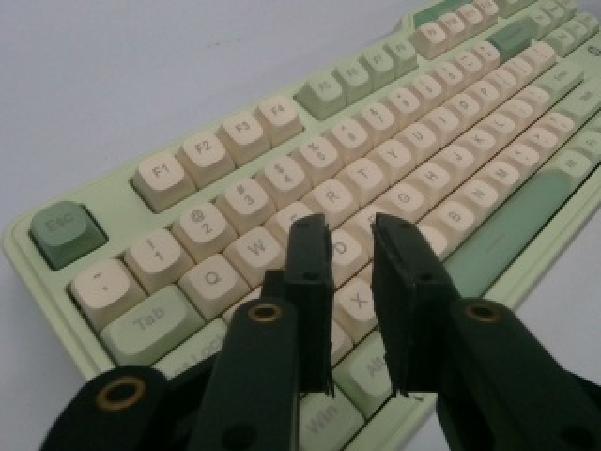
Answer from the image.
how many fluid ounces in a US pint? 16 fluid ounces
Please tell me the depth of the spot at pixel column 79, row 160 as seen from the camera. Answer in millimetres. Digits only. 194
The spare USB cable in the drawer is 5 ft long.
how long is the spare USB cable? The spare USB cable is 5 ft long.
From the camera's point of view, is the keyboard at column 436, row 132 more than 400 millimeters away? no
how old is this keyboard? Can't tell from the photo.
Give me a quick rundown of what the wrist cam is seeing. A light green keyboard with cream and green keycaps sits at an angle on a plain pale surface. Two black gripper fingers reach in from the bottom of the frame, over the keys. Part of the keyboard runs out of view on the right.
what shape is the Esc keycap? It's roughly square with rounded corners.
